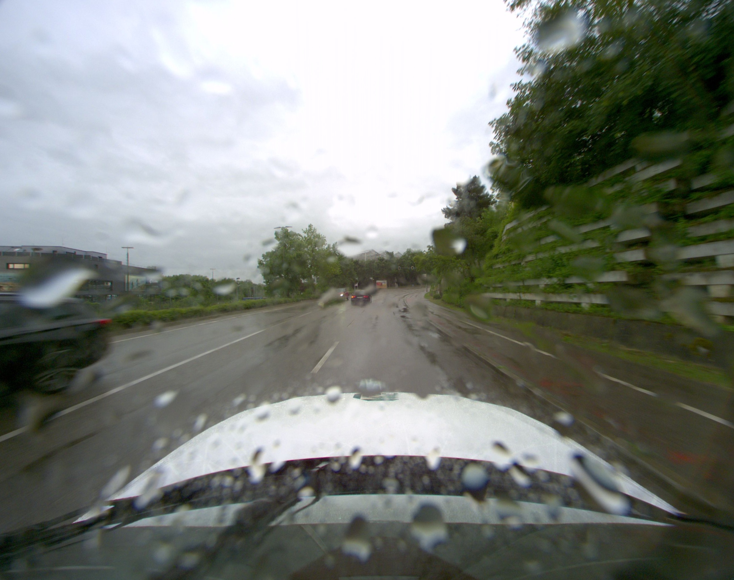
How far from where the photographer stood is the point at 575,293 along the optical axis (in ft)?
27.1

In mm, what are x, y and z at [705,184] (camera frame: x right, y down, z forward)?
(7419, -2291, 6116)

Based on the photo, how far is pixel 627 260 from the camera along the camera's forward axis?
718 cm

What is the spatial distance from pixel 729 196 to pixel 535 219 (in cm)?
662

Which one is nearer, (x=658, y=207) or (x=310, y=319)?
(x=658, y=207)

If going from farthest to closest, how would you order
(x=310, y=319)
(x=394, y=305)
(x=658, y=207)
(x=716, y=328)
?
(x=394, y=305) → (x=310, y=319) → (x=658, y=207) → (x=716, y=328)

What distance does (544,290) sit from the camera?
9.83 m

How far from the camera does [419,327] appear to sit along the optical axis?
10.4 meters

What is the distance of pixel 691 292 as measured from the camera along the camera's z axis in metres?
5.90

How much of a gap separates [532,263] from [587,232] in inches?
95.0

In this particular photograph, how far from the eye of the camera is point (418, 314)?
15490mm

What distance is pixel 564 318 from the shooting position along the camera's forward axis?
8535 mm

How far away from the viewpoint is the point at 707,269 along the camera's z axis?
18.2 feet

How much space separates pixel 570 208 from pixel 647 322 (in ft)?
19.5

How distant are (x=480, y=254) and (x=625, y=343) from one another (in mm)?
22655

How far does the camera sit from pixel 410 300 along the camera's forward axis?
30878 mm

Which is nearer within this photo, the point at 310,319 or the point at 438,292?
the point at 310,319

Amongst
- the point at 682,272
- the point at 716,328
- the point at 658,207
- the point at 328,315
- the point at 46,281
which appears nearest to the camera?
the point at 716,328

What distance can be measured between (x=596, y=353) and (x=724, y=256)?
3046 millimetres

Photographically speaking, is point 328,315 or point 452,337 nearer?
point 452,337

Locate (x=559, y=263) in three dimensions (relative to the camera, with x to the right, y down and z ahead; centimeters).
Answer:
(639, -83, 934)

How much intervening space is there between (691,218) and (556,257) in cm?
315

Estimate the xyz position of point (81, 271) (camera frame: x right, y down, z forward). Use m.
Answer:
(-74.44, -4.18, 70.27)
